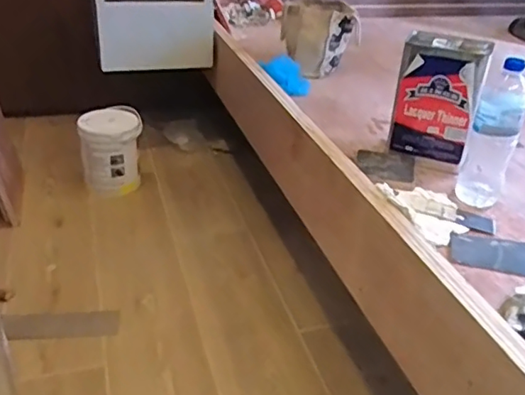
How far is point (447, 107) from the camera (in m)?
1.04
